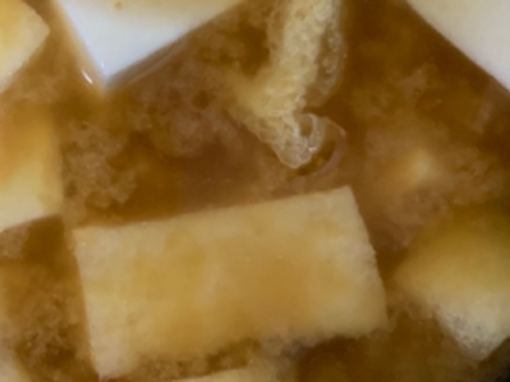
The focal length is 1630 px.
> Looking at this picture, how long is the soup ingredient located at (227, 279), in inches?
Around 1.3 inches
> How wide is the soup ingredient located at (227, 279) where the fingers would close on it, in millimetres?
Around 15 millimetres
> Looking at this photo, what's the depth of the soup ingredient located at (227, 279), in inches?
Around 7.1 inches
